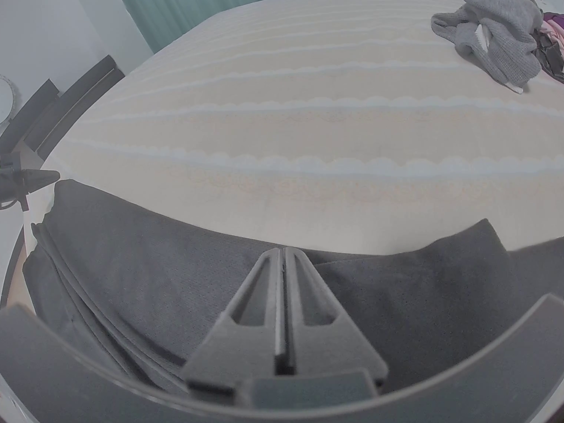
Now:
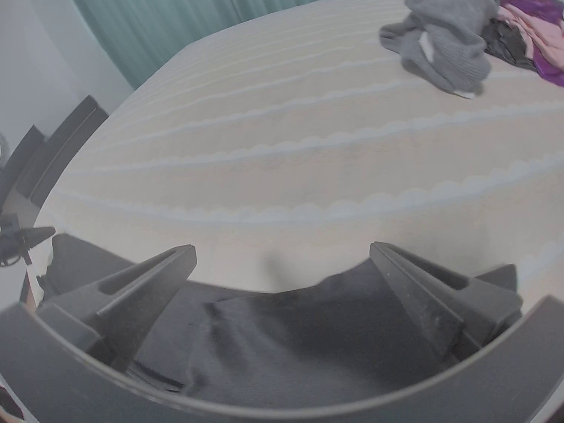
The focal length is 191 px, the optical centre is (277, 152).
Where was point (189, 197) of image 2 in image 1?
[234, 143]
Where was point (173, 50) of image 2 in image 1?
[200, 19]
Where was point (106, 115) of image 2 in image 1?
[124, 74]
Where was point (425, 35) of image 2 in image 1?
[480, 28]
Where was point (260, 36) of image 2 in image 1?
[302, 9]
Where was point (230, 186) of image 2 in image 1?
[287, 134]
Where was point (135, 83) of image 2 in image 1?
[158, 47]
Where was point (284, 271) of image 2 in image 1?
[362, 228]
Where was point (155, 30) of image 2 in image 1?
out of view
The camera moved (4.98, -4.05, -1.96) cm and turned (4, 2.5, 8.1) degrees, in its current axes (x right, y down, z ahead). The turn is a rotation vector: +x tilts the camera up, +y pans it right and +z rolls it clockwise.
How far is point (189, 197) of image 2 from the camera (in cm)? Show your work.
Same point in image 1: (234, 143)
Lens distortion: too large to triangulate
Estimated depth ~ 20.4 cm
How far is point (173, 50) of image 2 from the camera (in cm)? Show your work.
Same point in image 1: (200, 19)
Lens distortion: too large to triangulate
Estimated depth ~ 158.6 cm
